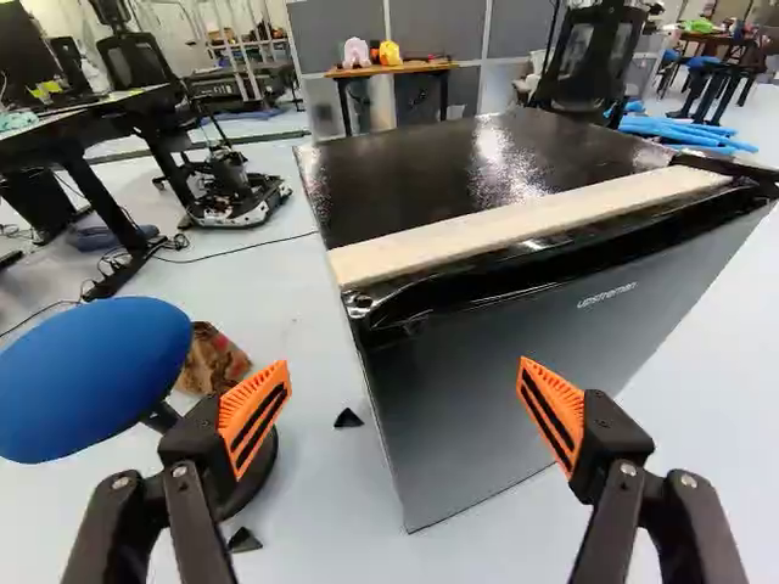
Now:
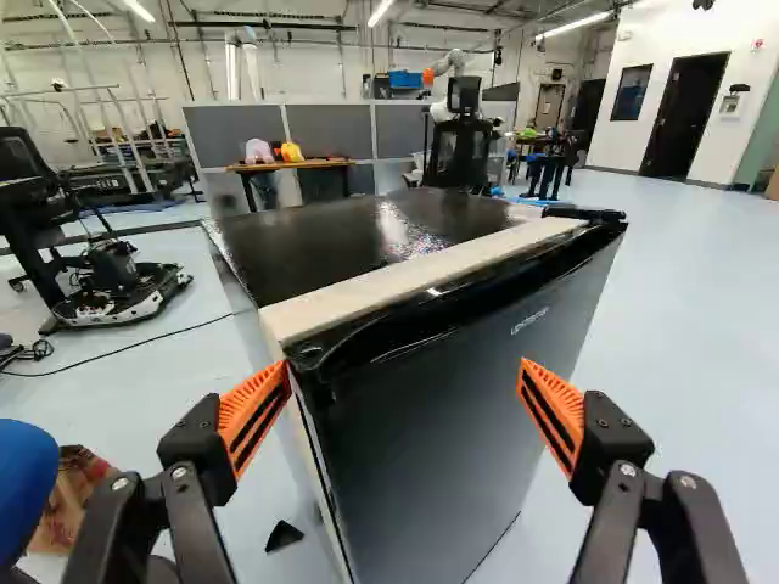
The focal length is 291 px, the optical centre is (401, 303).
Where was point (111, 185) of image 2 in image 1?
[225, 92]
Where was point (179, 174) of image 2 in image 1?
[283, 80]
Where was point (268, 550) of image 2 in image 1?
[336, 426]
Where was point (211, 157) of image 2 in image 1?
[311, 61]
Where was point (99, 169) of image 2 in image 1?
[215, 74]
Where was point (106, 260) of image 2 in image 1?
[224, 169]
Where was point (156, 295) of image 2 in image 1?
[263, 204]
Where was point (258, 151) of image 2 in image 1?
[356, 53]
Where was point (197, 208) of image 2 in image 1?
[298, 118]
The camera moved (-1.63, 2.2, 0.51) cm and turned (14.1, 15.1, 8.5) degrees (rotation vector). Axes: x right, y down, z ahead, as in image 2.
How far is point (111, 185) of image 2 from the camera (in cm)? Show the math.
In image 1: (225, 92)
Lens distortion: too large to triangulate
Depth ~ 385.1 cm
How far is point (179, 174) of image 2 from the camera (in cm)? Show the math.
In image 1: (283, 80)
Lens distortion: small
With the camera's turn undone = (283, 80) rotated by (-14.1, -15.1, -8.5) degrees = (178, 177)
Shift in y = 177 - 174 = 3 px, too small to triangulate
Depth ~ 435.4 cm
